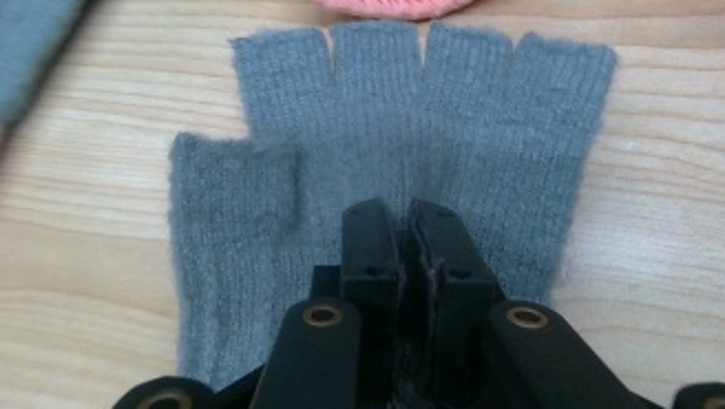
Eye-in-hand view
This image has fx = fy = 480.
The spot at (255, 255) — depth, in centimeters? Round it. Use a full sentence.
The depth of the spot at (255, 255) is 10 cm.

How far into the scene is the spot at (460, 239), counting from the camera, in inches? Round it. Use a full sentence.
The z-distance from the camera to the spot at (460, 239) is 3 in.

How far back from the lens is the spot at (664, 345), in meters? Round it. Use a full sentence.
The spot at (664, 345) sits 0.12 m from the camera.

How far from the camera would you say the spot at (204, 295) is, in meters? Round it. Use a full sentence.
In camera coordinates, the spot at (204, 295) has a depth of 0.10 m.

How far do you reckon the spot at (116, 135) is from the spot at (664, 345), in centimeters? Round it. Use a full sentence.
The spot at (116, 135) and the spot at (664, 345) sit about 18 cm from each other.

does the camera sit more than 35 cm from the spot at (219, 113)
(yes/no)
no

